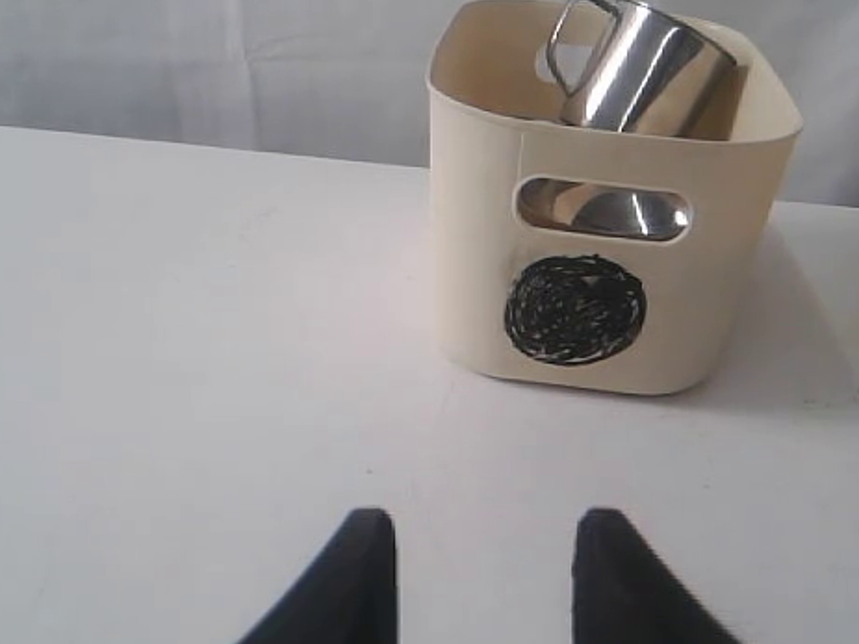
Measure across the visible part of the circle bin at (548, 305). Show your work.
Actual size: about 15.7 cm
Opposite edges: (430, 178), (765, 218)
Apparent size = sqrt((765 - 430)^2 + (218 - 178)^2) = 337 px
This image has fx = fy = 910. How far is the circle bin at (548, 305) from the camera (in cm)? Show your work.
Depth = focal length * actual size / apparent size = 910 * 15.7 / 337 = 42.4 cm
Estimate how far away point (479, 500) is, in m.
0.398
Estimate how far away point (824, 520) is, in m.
0.407
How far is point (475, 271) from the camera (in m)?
0.437
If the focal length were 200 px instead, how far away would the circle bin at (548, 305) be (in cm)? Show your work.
Depth = focal length * actual size / apparent size = 200 * 15.7 / 337 = 9.3 cm
